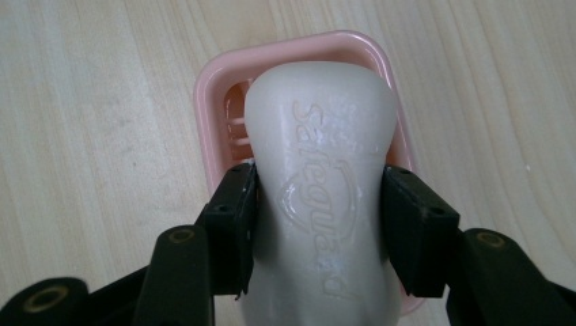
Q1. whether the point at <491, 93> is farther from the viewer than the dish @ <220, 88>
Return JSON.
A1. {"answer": true}

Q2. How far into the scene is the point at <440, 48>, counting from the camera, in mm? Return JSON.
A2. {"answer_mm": 158}

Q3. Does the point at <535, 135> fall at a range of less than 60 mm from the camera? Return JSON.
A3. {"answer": false}

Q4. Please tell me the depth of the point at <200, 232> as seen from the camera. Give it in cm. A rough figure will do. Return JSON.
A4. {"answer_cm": 6}

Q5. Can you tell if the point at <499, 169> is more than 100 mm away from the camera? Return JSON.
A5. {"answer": true}

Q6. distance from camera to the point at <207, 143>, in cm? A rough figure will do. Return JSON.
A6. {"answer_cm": 12}

